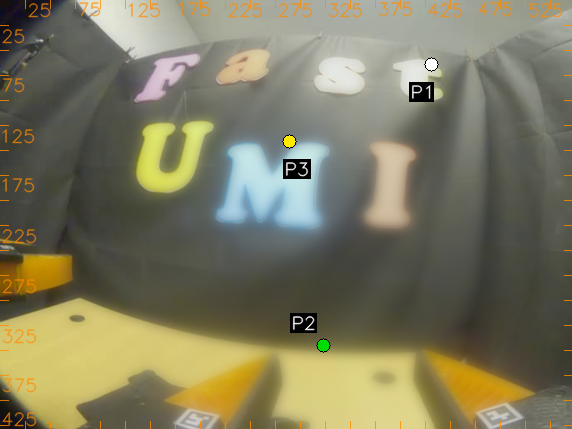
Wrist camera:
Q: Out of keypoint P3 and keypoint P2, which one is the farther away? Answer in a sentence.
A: Of keypoint P3 and keypoint P2, the camera is farther from keypoint P3.
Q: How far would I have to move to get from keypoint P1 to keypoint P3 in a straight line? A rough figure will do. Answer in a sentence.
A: The estimated distance from keypoint P3 to keypoint P1 is 72 cm.
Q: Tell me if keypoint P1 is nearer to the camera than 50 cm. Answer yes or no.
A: No.
